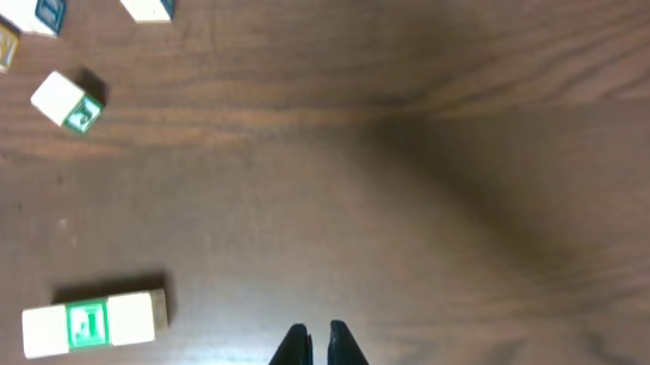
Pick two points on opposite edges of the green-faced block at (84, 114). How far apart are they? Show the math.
Actual span ≈ 2.9 cm
Opposite edges: (72, 129), (96, 100)
Apparent span = √((96 - 72)² + (129 - 100)²) = 38 px
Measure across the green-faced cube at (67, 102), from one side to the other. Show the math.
Actual span ≈ 3.1 cm
Opposite edges: (54, 121), (79, 88)
Apparent span = √((79 - 54)² + (121 - 88)²) = 41 px
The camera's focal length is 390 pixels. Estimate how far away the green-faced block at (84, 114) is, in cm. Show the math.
Distance = focal length × actual span / apparent span = 390 × 2.9 / 38 = 29.8 cm
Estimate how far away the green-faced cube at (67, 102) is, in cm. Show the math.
Distance = focal length × actual span / apparent span = 390 × 3.1 / 41 = 29.5 cm
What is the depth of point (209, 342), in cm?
29.4
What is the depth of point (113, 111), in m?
0.31
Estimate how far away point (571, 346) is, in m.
0.29
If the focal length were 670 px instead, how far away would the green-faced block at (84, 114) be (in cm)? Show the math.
Distance = focal length × actual span / apparent span = 670 × 2.9 / 38 = 51.1 cm
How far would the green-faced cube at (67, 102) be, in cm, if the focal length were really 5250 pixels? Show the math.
Distance = focal length × actual span / apparent span = 5250 × 3.1 / 41 = 397.0 cm
